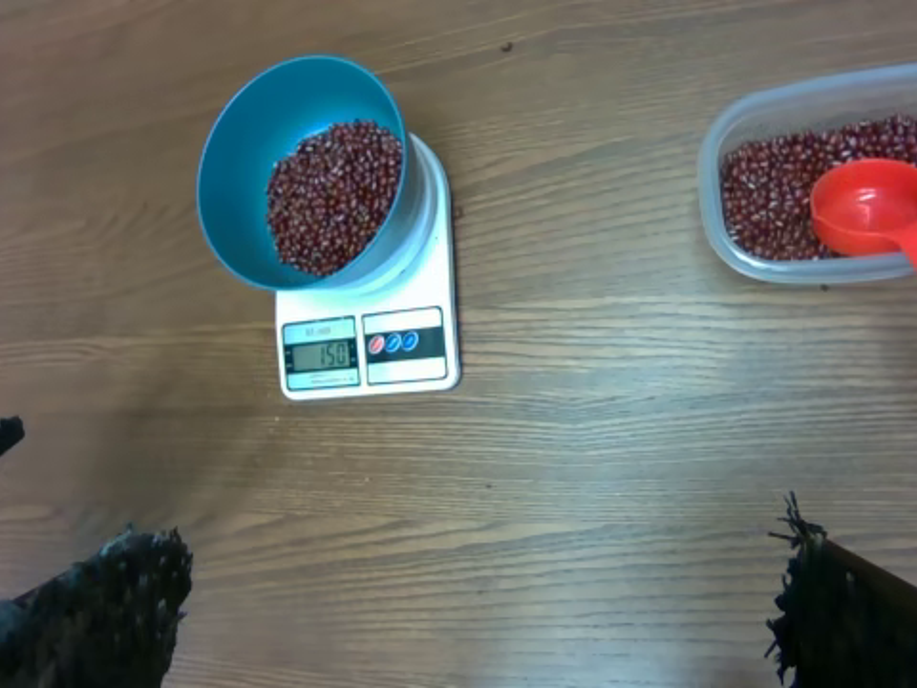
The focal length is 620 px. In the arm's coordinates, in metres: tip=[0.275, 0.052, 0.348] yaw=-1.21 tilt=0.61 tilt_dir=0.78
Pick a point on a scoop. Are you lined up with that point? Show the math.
Scoop: at (872, 193)
Spot straight below the gripper: (631, 451)
Gap right in the image ≈ 0.149 m
Gap up in the image ≈ 0.159 m
Image right, in the arm's axes = (cos(yaw), sin(yaw)) = (cos(-1.21), sin(-1.21)) = (0.353, -0.936)
Image up, in the arm's axes = (-sin(yaw), cos(yaw)) = (0.936, 0.353)
Move = gap right × image right + gap up × image up = 0.149 × (0.353, -0.936) + 0.159 × (0.936, 0.353) = (0.201, -0.083) m
New position = tip + move = (0.275, 0.052) + (0.201, -0.083) = (0.476, -0.031) m
Length of the move = √(0.201² + (-0.083)²) = 0.217 m
Lined up (within 0.02 m)? 0.217 ≥ 0.02, so no
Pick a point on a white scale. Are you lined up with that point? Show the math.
White scale: at (367, 331)
Spot straight below the gripper: (631, 451)
Gap right in the image ≈ -0.198 m
Gap up in the image ≈ 0.089 m
Image right, in the arm's axes = (cos(yaw), sin(yaw)) = (cos(-1.21), sin(-1.21)) = (0.353, -0.936)
Image up, in the arm's axes = (-sin(yaw), cos(yaw)) = (0.936, 0.353)
Move = gap right × image right + gap up × image up = -0.198 × (0.353, -0.936) + 0.089 × (0.936, 0.353) = (0.013, 0.217) m
New position = tip + move = (0.275, 0.052) + (0.013, 0.217) = (0.288, 0.269) m
Length of the move = √(0.013² + 0.217²) = 0.217 m
Lined up (within 0.02 m)? 0.217 ≥ 0.02, so no
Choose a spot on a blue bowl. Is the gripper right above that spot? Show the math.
Blue bowl: at (316, 92)
Spot straight below the gripper: (631, 451)
Gap right in the image ≈ -0.221 m
Gap up in the image ≈ 0.262 m
Image right, in the arm's axes = (cos(yaw), sin(yaw)) = (cos(-1.21), sin(-1.21)) = (0.353, -0.936)
Image up, in the arm's axes = (-sin(yaw), cos(yaw)) = (0.936, 0.353)
Move = gap right × image right + gap up × image up = -0.221 × (0.353, -0.936) + 0.262 × (0.936, 0.353) = (0.167, 0.299) m
New position = tip + move = (0.275, 0.052) + (0.167, 0.299) = (0.442, 0.351) m
Length of the move = √(0.167² + 0.299²) = 0.342 m
Lined up (within 0.02 m)? 0.342 ≥ 0.02, so no
